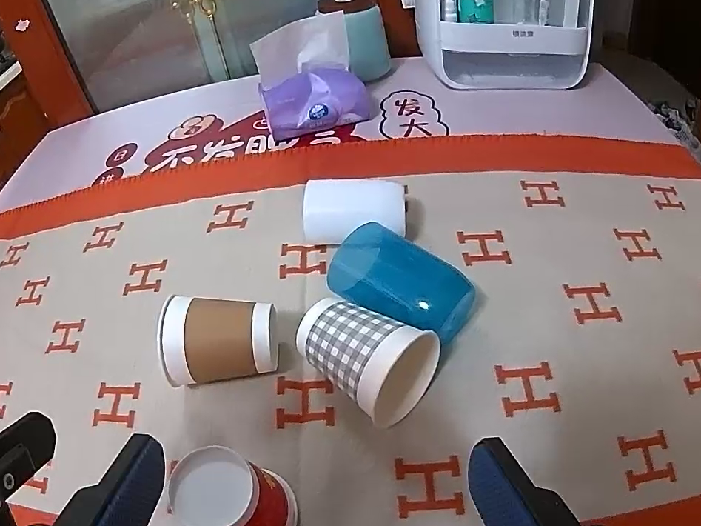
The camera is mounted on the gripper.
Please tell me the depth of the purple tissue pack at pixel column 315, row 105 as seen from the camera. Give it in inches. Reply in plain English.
The estimated depth of the purple tissue pack at pixel column 315, row 105 from the camera is 21.7 inches.
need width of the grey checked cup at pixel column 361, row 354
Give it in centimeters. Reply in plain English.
The grey checked cup at pixel column 361, row 354 has a width of 6.2 centimeters.
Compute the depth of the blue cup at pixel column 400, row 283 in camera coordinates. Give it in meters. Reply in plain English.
The blue cup at pixel column 400, row 283 is at a depth of 0.342 meters.
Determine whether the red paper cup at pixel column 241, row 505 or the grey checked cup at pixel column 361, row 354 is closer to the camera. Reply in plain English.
The nearer to the camera, of the red paper cup at pixel column 241, row 505 and the grey checked cup at pixel column 361, row 354, is the red paper cup.
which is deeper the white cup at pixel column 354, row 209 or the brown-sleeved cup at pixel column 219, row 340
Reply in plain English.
Of the white cup at pixel column 354, row 209 and the brown-sleeved cup at pixel column 219, row 340, the one sitting further away is the white cup.
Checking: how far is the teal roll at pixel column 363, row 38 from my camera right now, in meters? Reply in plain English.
In this image, the depth of the teal roll at pixel column 363, row 38 is roughly 0.579 meters.
